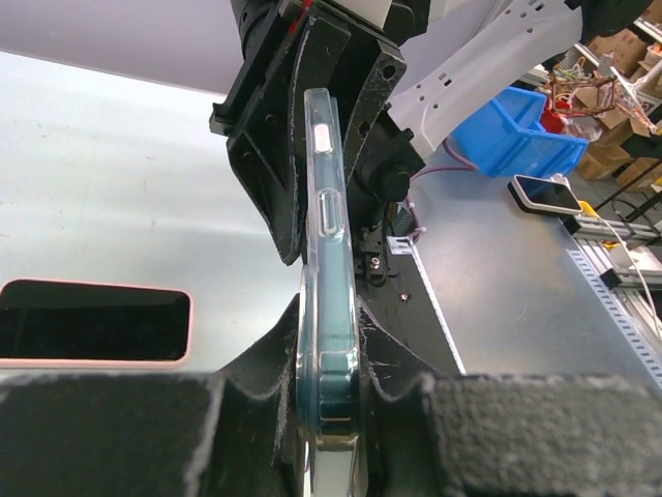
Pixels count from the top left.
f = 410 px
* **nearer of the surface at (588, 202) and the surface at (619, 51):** the surface at (588, 202)
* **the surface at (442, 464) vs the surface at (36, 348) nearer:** the surface at (442, 464)
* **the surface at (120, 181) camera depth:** 45 cm
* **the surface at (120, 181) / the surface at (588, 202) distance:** 330 cm
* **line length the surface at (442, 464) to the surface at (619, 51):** 472 cm
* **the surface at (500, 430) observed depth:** 3 cm
